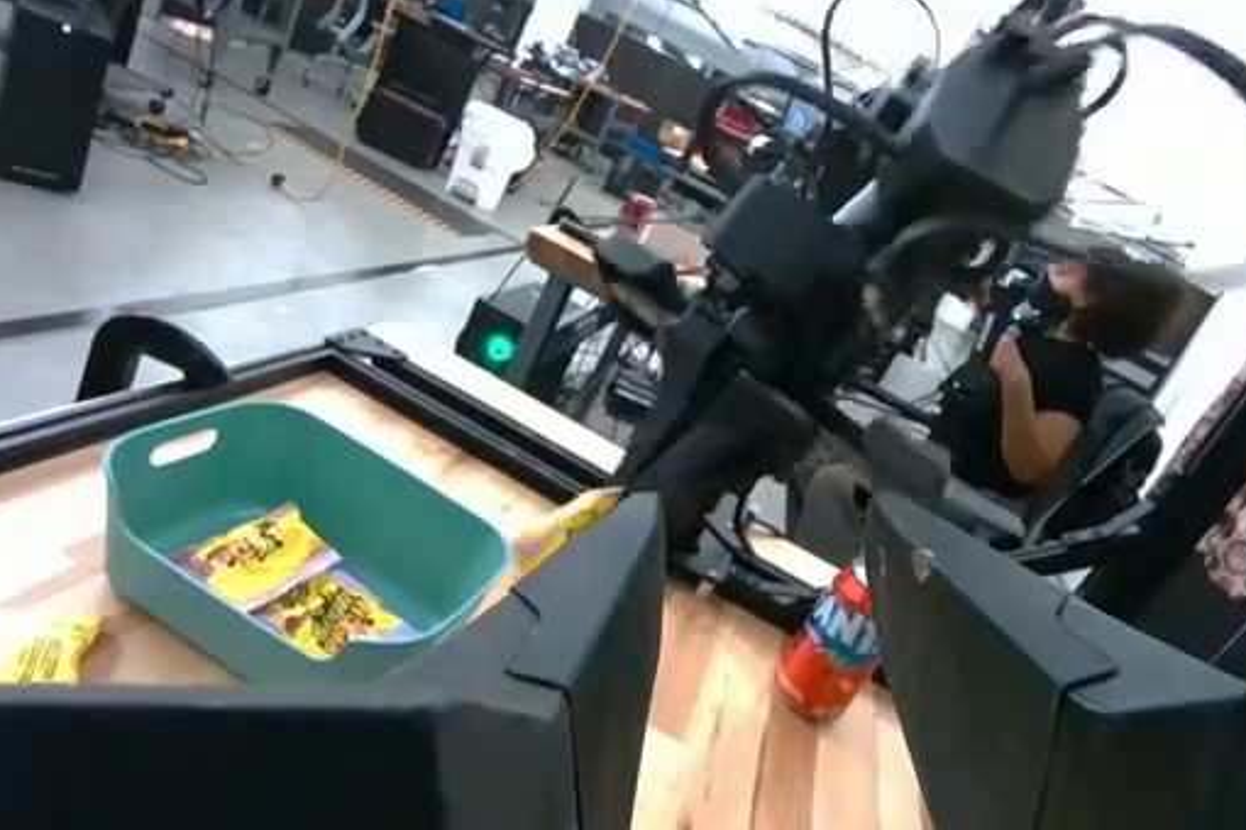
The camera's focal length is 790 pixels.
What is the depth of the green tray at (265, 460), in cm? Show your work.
Physical size ≈ 16.0 cm
Edge pixels: (216, 658), (351, 438)
Size in pixels = √((351 − 216)² + (658 − 438)²) = 258 px
Distance = focal length × physical size / size in pixels = 790 × 16.0 / 258 = 49.0 cm
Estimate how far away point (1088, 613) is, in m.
0.072
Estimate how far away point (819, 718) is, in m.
0.628
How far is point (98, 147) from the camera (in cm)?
339.8
